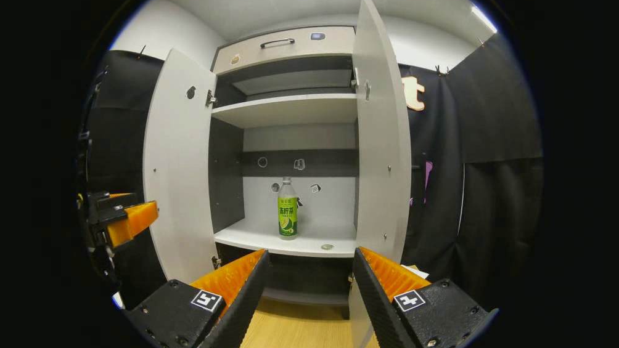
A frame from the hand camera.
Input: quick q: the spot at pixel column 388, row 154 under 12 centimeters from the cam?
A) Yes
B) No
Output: B
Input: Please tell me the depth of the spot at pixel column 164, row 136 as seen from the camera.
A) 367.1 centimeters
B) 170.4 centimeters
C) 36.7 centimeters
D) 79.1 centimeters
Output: C
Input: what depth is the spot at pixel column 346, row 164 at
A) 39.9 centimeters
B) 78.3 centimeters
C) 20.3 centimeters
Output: B
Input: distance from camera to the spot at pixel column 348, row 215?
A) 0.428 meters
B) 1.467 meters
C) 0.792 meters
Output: C
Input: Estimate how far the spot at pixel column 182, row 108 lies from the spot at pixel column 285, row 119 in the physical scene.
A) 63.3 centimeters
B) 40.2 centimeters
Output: B
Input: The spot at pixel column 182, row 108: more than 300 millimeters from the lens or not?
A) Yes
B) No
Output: A
